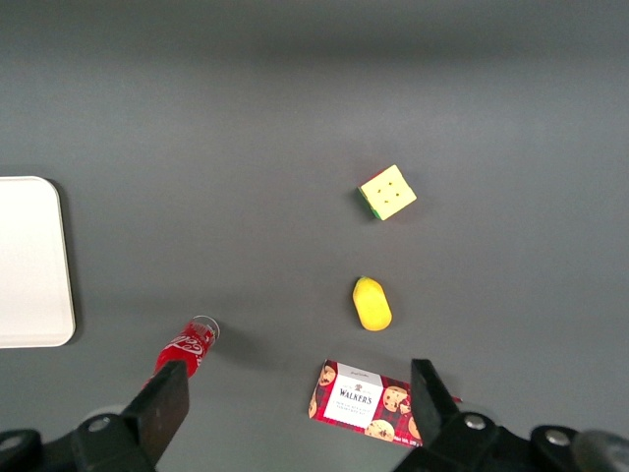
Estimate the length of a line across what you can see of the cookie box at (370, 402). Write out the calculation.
Physical size ≈ 9.1 cm
Edge pixels: (362, 433), (379, 375)
Apparent size = √((379 − 362)² + (433 − 375)²) = 60 px
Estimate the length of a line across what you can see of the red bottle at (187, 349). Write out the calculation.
Physical size ≈ 4.6 cm
Edge pixels: (173, 340), (202, 359)
Apparent size = √((202 − 173)² + (359 − 340)²) = 35 px
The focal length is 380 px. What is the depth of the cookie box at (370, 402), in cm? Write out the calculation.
Depth = focal length × physical size / apparent size = 380 × 9.1 / 60 = 57.6 cm
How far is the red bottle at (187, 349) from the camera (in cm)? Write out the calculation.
Depth = focal length × physical size / apparent size = 380 × 4.6 / 35 = 49.9 cm
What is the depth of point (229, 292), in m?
0.596
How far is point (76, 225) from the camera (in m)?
0.580
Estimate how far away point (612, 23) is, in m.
0.548
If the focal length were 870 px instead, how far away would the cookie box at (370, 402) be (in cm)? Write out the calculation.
Depth = focal length × physical size / apparent size = 870 × 9.1 / 60 = 131.9 cm
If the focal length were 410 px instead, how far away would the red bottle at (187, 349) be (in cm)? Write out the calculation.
Depth = focal length × physical size / apparent size = 410 × 4.6 / 35 = 53.9 cm
